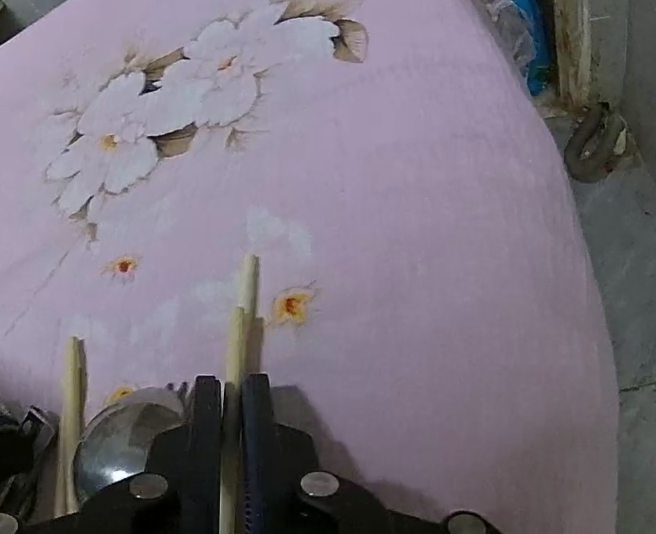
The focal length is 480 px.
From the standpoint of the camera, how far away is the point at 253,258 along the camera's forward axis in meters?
0.149

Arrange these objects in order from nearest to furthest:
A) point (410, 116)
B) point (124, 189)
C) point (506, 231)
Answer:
1. point (506, 231)
2. point (410, 116)
3. point (124, 189)

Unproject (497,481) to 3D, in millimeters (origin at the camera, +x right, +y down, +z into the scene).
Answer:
(41, 48, 99)

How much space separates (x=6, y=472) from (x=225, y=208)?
122 millimetres

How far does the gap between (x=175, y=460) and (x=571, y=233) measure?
11.8 centimetres

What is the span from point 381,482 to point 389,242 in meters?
0.065

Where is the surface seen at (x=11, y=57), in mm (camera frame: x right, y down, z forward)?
(-284, -201, 348)

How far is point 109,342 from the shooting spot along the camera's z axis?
6.10 inches

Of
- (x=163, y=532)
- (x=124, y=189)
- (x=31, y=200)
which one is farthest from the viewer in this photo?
(x=31, y=200)

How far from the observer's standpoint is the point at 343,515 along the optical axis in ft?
0.242

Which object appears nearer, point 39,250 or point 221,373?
point 221,373

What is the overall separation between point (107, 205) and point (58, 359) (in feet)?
0.238

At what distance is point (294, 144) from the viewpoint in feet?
0.554

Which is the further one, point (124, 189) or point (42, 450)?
point (124, 189)

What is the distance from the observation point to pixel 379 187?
14.7 cm

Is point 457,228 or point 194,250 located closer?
point 457,228

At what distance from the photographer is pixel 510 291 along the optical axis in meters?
0.120

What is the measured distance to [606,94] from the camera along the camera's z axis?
2.902ft

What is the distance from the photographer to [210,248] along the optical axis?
0.158 metres

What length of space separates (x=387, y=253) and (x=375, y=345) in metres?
0.027

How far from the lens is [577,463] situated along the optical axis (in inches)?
3.83

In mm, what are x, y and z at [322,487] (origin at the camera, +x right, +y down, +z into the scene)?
(0, 39, 80)

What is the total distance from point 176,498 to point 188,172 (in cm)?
13.8
